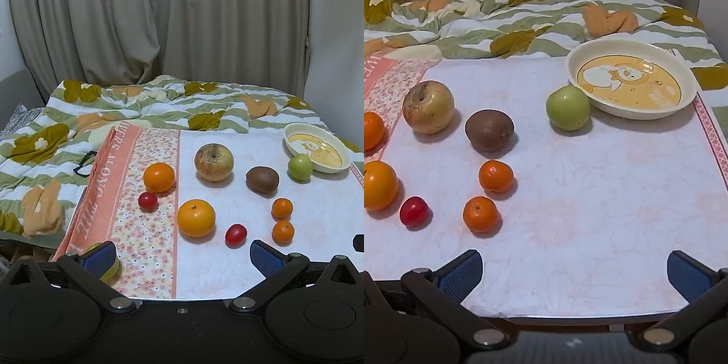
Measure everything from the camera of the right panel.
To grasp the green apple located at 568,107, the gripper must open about 5 centimetres.
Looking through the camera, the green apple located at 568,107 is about 34 centimetres away.
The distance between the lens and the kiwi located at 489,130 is 32 centimetres.
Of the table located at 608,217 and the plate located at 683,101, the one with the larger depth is the plate.
